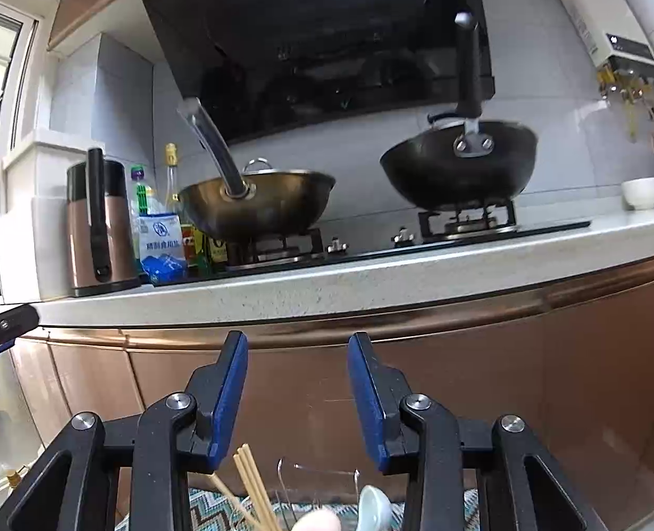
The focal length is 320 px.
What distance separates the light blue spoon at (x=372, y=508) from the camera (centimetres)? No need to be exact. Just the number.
21

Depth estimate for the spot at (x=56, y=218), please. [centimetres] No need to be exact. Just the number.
50

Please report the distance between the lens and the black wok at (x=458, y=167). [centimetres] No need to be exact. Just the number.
47

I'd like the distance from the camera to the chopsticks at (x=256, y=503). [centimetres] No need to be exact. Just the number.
26

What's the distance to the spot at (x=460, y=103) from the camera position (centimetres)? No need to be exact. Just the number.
38

